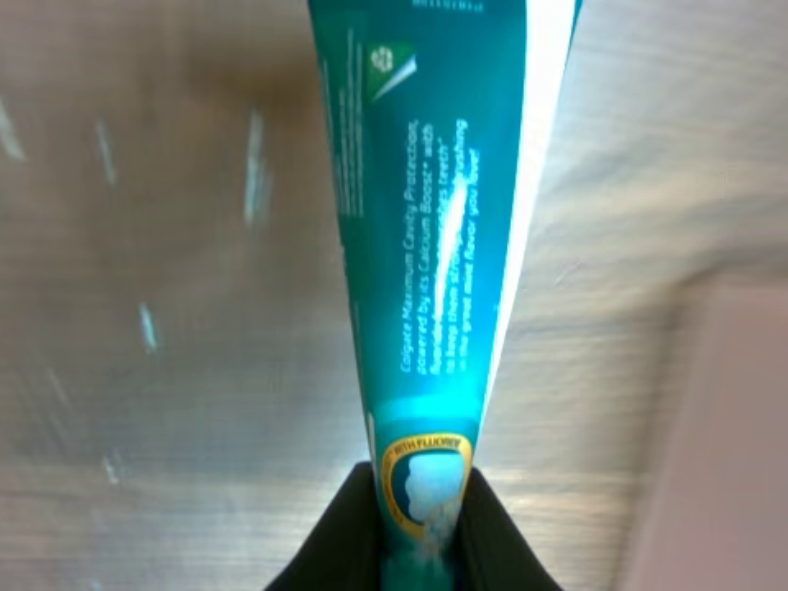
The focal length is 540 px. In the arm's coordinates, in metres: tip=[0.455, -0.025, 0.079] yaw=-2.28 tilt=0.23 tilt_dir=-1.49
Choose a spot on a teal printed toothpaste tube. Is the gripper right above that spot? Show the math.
Teal printed toothpaste tube: pixel (430, 247)
Spot straight below the gripper: (378, 320)
Error right in the image ~ -0.003 m
Error up in the image ~ 0.048 m
Image right, in the arm's axes = (cos(yaw), sin(yaw)) = (cos(-2.28), sin(-2.28)) = (-0.651, -0.759)
Image up, in the arm's axes = (-sin(yaw), cos(yaw)) = (0.759, -0.651)
Move = error right * image right + error up * image up = -0.003 * (-0.651, -0.759) + 0.048 * (0.759, -0.651) = (0.038, -0.029) m
Goal = tip + move = (0.455, -0.025) + (0.038, -0.029) = (0.493, -0.054) m
Length of the move = sqrt(0.038**2 + (-0.029)**2) = 0.048 m
Lined up (within 0.02 m)? 0.048 >= 0.02, so no
